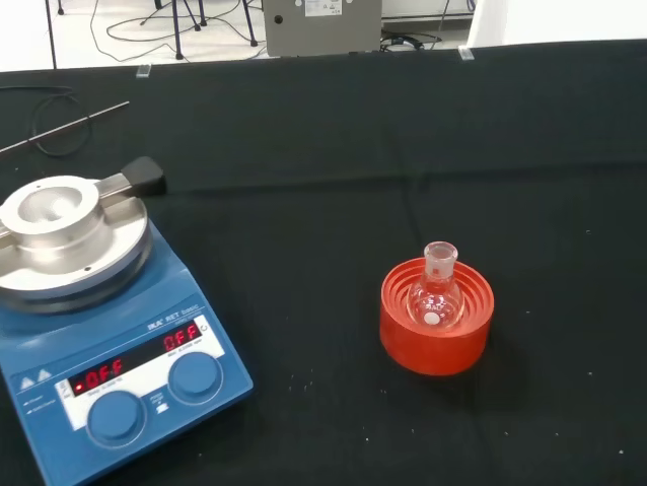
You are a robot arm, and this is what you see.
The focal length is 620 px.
<question>How far from the camera would you say the spot at pixel (245, 183) is? Tell me briefly.</question>
<answer>Close to 735 millimetres.</answer>
<question>Find the depth of the spot at pixel (318, 73). Tell me briefly.</question>
<answer>Looks like 937 millimetres.</answer>
<question>From where this photo was taken, how far away is the spot at pixel (254, 316)? Tell me briefly.</question>
<answer>It's roughly 579 millimetres from the lens.</answer>
<question>How far do you reckon the spot at pixel (245, 183) is from the spot at pixel (195, 59)? Tell me briefly.</question>
<answer>Roughly 2152 millimetres in a straight line.</answer>
<question>What is the depth value of the spot at pixel (195, 59)? Tell me briefly.</question>
<answer>Roughly 2706 millimetres from the viewpoint.</answer>
<question>If I'm looking through this camera, how far away is the spot at pixel (586, 209)? Tell me briefly.</question>
<answer>I'd estimate 687 millimetres.</answer>
<question>Depth reading at the spot at pixel (552, 152)? Tell me briefly.</question>
<answer>That's 771 millimetres.</answer>
<question>At what distance from the camera does the spot at pixel (200, 113) appear? Tell me briefly.</question>
<answer>856 millimetres from the camera.</answer>
